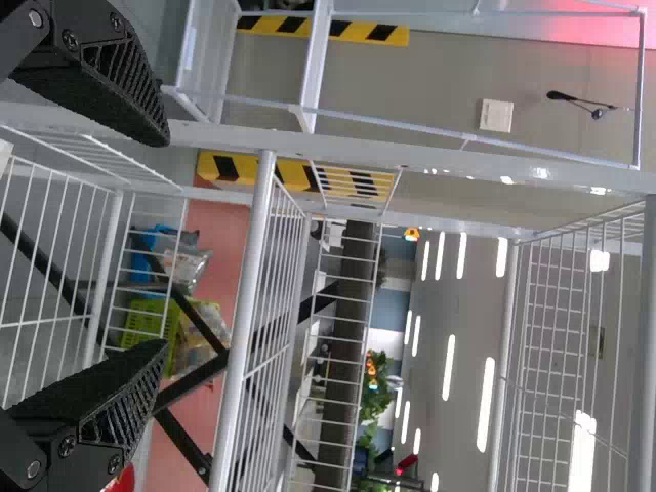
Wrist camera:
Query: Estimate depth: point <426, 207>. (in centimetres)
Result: 162.9
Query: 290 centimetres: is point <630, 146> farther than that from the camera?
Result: No
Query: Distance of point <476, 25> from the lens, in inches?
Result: 63.1
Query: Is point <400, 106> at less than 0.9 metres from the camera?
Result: No
